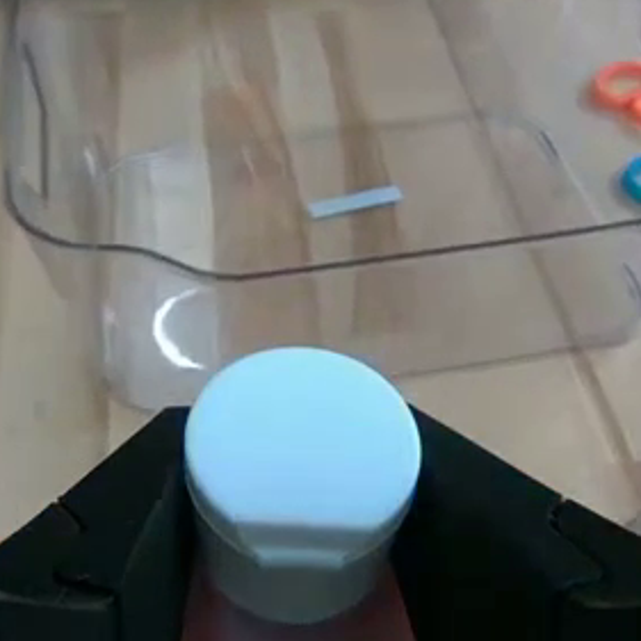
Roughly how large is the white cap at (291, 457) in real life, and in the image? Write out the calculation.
Physical span ≈ 2.7 cm
Edges: (185, 457), (418, 457)
Span in the image = 418 − 185 = 233 px
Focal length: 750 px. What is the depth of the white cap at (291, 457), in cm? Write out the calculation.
Depth = focal length × physical span / span in the image = 750 × 2.7 / 233 = 8.7 cm
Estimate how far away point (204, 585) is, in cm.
9.6
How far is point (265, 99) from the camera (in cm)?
39.7
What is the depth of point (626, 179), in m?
0.349
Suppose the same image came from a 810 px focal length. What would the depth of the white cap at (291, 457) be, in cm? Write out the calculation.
Depth = focal length × physical span / span in the image = 810 × 2.7 / 233 = 9.4 cm
